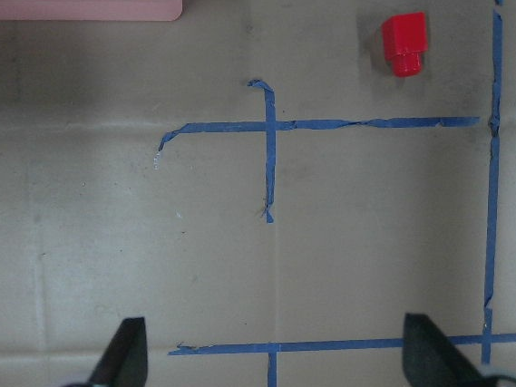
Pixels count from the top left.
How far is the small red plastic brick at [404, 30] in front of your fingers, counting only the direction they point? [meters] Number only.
0.262
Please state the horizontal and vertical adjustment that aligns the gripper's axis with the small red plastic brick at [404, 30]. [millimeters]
142 right, 166 up
